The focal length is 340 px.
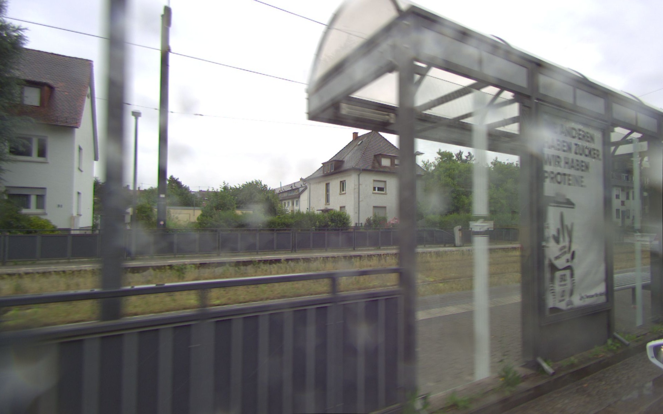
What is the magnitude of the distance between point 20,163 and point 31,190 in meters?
1.45

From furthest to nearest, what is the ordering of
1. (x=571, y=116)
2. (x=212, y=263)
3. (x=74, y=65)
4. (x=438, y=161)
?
(x=438, y=161)
(x=212, y=263)
(x=571, y=116)
(x=74, y=65)

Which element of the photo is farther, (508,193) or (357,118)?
(508,193)

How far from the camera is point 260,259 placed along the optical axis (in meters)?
10.5

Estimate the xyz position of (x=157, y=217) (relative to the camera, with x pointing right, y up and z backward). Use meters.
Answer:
(-8.58, -0.35, -16.54)

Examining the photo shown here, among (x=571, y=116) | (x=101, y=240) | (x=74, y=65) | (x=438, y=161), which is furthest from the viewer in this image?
(x=438, y=161)

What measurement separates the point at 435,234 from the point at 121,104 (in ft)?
57.3

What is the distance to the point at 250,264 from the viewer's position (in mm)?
10346

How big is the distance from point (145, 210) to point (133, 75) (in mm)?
20181

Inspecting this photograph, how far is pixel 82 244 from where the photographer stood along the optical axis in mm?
10258

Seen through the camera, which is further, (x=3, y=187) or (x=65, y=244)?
(x=3, y=187)

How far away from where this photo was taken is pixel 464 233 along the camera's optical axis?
18.9m

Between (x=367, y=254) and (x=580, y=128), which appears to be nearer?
(x=580, y=128)

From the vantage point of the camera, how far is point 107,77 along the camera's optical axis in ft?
4.87

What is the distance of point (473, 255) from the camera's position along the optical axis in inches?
569

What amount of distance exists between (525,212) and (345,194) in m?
35.3

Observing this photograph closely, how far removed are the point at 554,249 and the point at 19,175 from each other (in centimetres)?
2414

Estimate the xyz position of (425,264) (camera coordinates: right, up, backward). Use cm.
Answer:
(303, -175, -1130)

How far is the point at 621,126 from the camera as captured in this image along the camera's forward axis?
3903mm

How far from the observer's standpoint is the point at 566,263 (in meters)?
3.23

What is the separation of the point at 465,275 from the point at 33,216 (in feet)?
68.3

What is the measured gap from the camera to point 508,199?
33.0 metres

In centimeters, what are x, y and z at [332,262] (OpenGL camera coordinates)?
(-4, -175, -1168)
